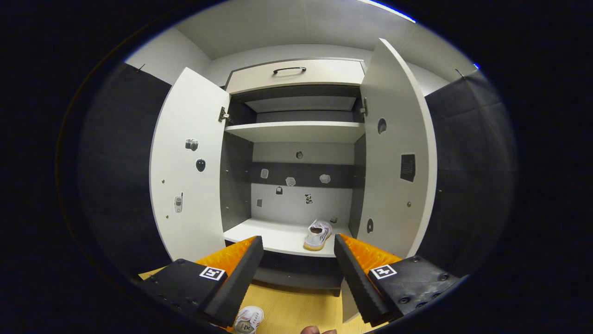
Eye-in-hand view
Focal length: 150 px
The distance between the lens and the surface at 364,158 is 46.0 cm.
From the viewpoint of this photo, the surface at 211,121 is 38.2 cm away.
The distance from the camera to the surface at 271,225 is 64.7 cm.
